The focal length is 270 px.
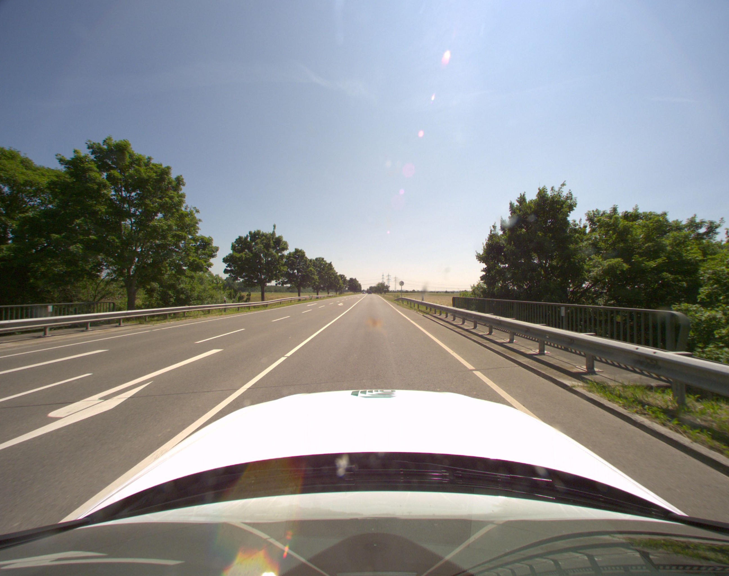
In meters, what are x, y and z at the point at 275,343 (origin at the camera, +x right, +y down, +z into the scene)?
(-2.72, 1.63, 7.86)

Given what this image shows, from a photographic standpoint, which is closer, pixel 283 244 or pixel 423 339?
pixel 423 339

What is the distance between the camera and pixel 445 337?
8.21m

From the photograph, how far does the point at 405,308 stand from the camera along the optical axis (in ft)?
74.2

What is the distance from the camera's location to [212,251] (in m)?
18.0

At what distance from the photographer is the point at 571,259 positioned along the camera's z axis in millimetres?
16459

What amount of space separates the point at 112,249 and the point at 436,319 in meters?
15.5

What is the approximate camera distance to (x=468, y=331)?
907 cm

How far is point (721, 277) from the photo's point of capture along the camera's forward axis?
24.2 feet

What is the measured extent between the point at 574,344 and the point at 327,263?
2362 inches

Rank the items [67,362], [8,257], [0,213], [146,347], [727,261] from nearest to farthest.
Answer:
[67,362] < [146,347] < [727,261] < [8,257] < [0,213]

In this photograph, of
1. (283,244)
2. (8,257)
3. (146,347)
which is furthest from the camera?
(283,244)

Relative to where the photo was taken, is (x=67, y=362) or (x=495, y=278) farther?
(x=495, y=278)

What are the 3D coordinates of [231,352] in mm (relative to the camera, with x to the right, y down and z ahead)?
(-3408, 1618, 6723)

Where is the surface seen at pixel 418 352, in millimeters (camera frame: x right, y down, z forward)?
(1151, 1540, 6432)

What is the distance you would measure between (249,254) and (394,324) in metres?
23.8

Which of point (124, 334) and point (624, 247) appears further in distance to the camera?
point (624, 247)

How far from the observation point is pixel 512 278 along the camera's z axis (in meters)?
17.5

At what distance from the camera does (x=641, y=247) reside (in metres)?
13.3

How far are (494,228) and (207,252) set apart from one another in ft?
64.5

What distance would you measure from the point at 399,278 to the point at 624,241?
21607mm

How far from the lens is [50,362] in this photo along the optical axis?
6.12m

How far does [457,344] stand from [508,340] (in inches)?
55.6
